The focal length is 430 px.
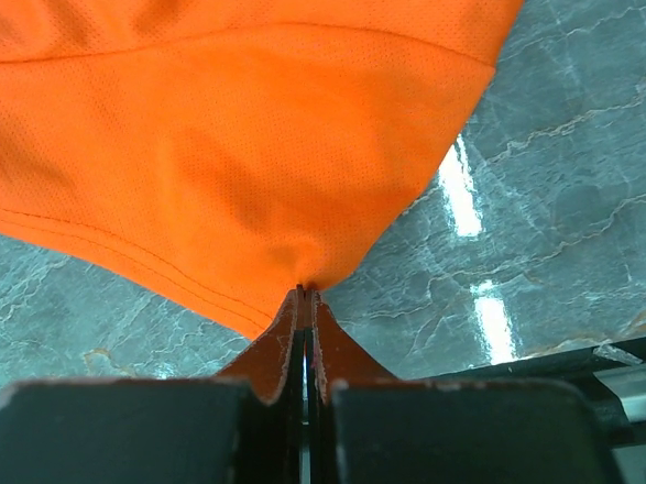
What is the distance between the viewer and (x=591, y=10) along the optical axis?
0.445ft

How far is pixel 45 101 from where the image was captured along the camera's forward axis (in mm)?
156

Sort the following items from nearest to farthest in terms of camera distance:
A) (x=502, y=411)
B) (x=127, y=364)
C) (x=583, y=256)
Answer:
(x=502, y=411) → (x=583, y=256) → (x=127, y=364)

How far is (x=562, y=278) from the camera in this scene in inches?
6.06

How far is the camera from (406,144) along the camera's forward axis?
14.1 centimetres

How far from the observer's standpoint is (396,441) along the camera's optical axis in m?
0.031

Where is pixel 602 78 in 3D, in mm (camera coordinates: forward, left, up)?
(139, -90, 52)

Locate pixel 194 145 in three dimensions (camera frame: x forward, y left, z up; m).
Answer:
(0.152, 0.046, 0.034)

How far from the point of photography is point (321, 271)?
0.486 feet

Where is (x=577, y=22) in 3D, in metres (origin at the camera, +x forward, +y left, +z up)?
(0.137, -0.080, 0.069)

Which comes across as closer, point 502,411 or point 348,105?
point 502,411

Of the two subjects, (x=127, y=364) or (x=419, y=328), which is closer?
(x=419, y=328)

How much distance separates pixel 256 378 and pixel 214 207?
3.43 inches

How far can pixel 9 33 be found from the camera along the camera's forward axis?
0.496ft

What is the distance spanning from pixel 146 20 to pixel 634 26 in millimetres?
157

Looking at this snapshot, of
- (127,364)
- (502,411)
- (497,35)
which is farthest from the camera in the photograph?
(127,364)

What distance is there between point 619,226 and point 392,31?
0.329ft

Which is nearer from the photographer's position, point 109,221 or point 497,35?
point 497,35

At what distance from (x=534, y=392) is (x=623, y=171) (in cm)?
14.2

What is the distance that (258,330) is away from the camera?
0.164m

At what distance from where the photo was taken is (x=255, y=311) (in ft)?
0.533

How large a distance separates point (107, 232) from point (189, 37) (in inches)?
3.14
